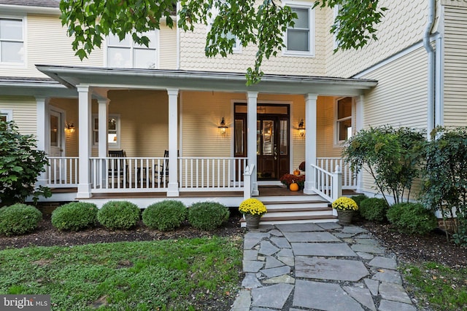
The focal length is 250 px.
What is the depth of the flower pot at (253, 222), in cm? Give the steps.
Opposite edges: (244, 218), (260, 218)
Actual size ≈ 32.4 cm
Size in pixels = 260 - 244 = 16 px
Depth = focal length * actual size / size in pixels = 250 * 32.4 / 16 = 506.2 cm
